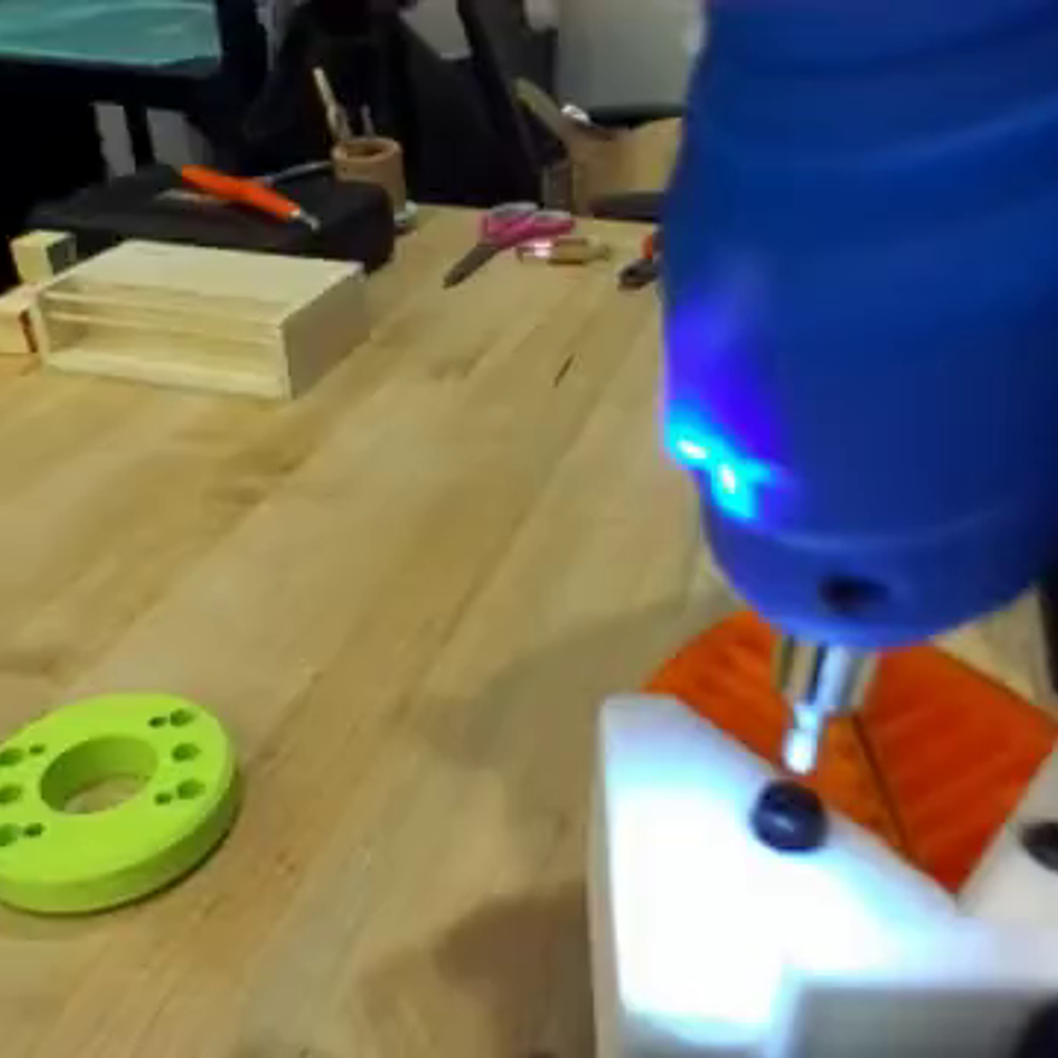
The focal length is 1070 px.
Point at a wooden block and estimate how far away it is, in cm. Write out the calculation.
Location: (195, 318)
Edge pixels: (35, 301), (366, 336)
Span in the image = √((366 - 35)² + (336 - 301)²) = 333 px
Actual span ≈ 21.1 cm
Depth = focal length · actual span / span in the image = 1070 · 21.1 / 333 = 67.8 cm
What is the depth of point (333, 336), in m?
0.696
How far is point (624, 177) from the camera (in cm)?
152.6
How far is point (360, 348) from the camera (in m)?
0.726
